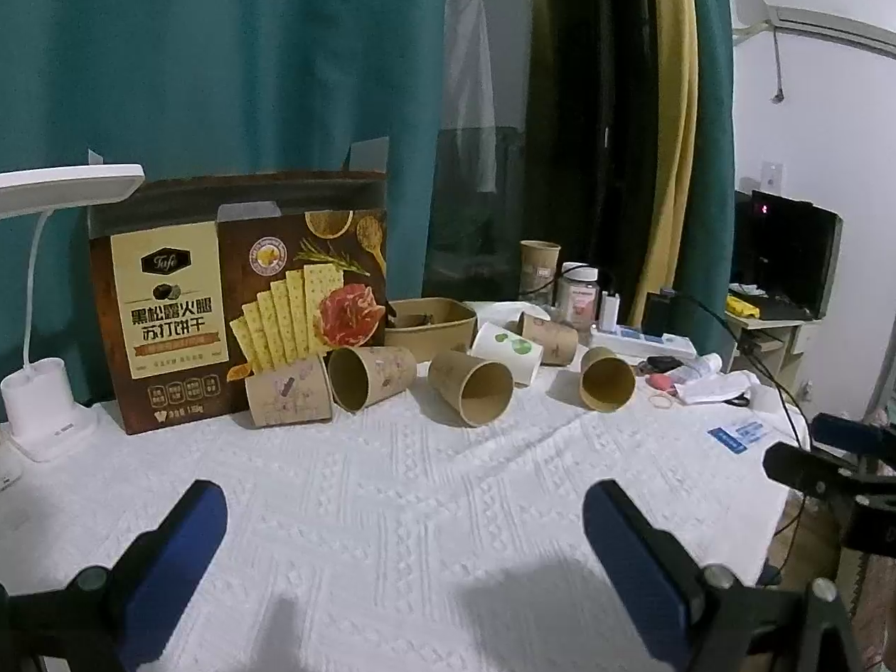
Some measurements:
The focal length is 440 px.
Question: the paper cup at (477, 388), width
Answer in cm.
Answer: 9.6 cm

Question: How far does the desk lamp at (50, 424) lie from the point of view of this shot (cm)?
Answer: 36.4 cm

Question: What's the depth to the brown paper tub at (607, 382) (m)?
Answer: 0.503 m

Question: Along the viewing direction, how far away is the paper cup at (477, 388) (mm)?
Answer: 486 mm

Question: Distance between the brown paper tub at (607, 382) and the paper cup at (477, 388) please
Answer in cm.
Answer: 17.2 cm

